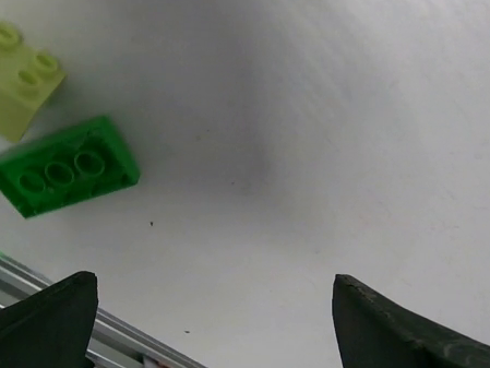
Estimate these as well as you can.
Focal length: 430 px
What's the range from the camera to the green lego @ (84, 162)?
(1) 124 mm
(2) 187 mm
(2) 187 mm
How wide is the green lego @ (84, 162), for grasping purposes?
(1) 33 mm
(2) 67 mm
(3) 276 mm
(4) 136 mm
(1) 33 mm
